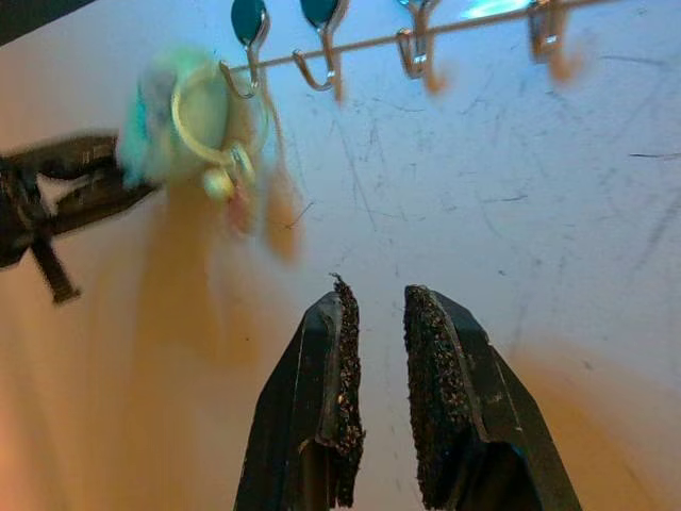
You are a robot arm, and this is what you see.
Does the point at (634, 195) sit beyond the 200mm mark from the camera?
Nope.
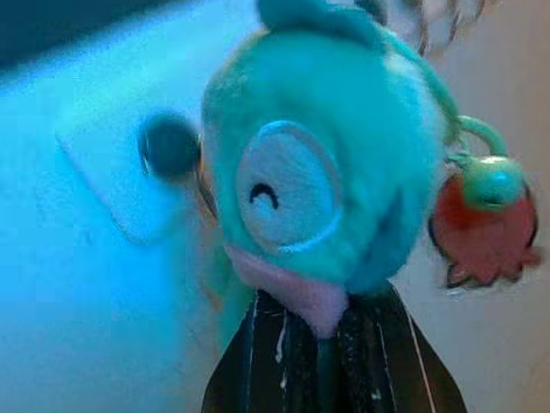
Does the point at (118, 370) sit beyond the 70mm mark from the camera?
Yep.
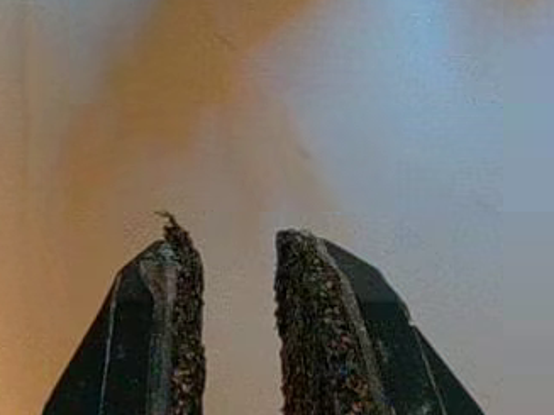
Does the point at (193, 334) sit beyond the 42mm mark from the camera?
Yep.
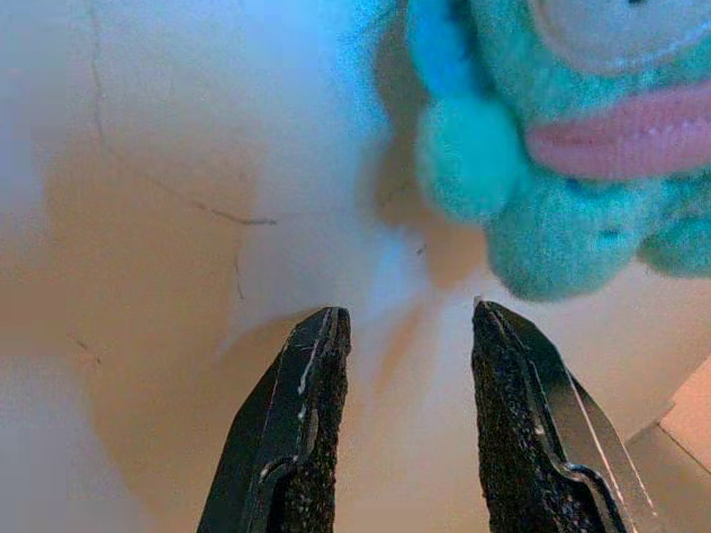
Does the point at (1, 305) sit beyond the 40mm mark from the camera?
Yep.
